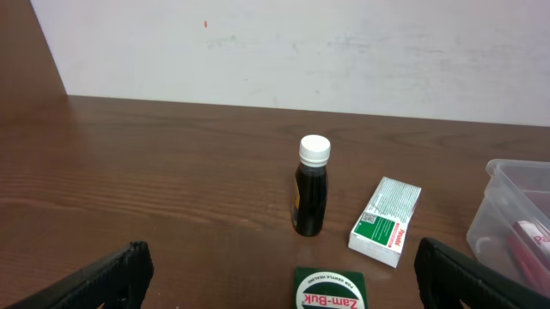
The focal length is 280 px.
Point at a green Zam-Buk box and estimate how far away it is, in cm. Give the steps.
Location: (327, 288)
Opposite edges: (294, 287), (365, 287)
Apparent size = 365 − 294 = 71 px
Physical size ≈ 6.1 cm
Distance from the camera = focal length × physical size ÷ apparent size = 280 × 6.1 ÷ 71 = 24.1 cm
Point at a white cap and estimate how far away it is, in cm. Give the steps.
Location: (314, 144)
Opposite edges: (312, 166), (316, 135)
Apparent size = √((316 − 312)² + (166 − 135)²) = 31 px
Physical size ≈ 3.2 cm
Distance from the camera = focal length × physical size ÷ apparent size = 280 × 3.2 ÷ 31 = 28.9 cm
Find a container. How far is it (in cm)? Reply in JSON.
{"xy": [509, 232], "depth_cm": 24.8}
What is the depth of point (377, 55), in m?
0.54
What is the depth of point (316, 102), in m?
0.60
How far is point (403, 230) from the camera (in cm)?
28.6
